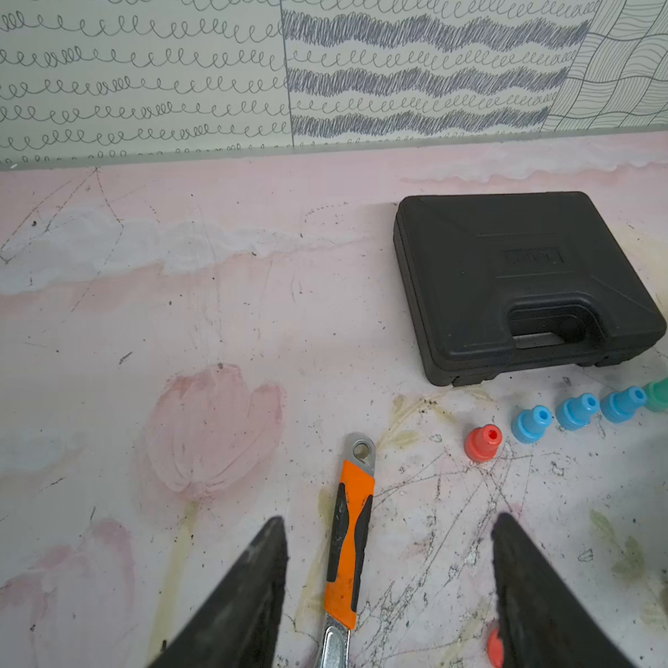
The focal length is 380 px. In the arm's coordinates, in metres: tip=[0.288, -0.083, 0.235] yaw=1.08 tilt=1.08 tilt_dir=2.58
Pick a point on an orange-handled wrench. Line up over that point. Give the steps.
Orange-handled wrench: at (350, 550)
Where the gripper would land: (356, 579)
Offset right in the image ~ -0.005 m
Offset up in the image ~ 0.016 m
Image right, in the arm's axes = (cos(yaw), sin(yaw)) = (cos(1.08), sin(1.08)) = (0.471, 0.882)
Image up, in the arm's axes = (-sin(yaw), cos(yaw)) = (-0.882, 0.471)
Move = offset right * image right + offset up * image up = -0.005 * (0.471, 0.882) + 0.016 * (-0.882, 0.471) = (-0.016, 0.003) m
Goal = tip + move = (0.288, -0.083) + (-0.016, 0.003) = (0.272, -0.080) m
Distance to move = sqrt((-0.016)**2 + 0.003**2) = 0.016 m
Lined up to begin with (within 0.02 m)? 0.016 < 0.02, so yes
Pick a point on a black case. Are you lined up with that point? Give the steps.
Black case: at (516, 277)
Where the gripper would land: (356, 579)
Offset right in the image ~ 0.138 m
Offset up in the image ~ 0.223 m
Image right, in the arm's axes = (cos(yaw), sin(yaw)) = (cos(1.08), sin(1.08)) = (0.471, 0.882)
Image up, in the arm's axes = (-sin(yaw), cos(yaw)) = (-0.882, 0.471)
Move = offset right * image right + offset up * image up = 0.138 * (0.471, 0.882) + 0.223 * (-0.882, 0.471) = (-0.132, 0.227) m
Goal = tip + move = (0.288, -0.083) + (-0.132, 0.227) = (0.156, 0.144) m
Distance to move = sqrt((-0.132)**2 + 0.227**2) = 0.263 m
Lined up (within 0.02 m)? 0.263 >= 0.02, so no
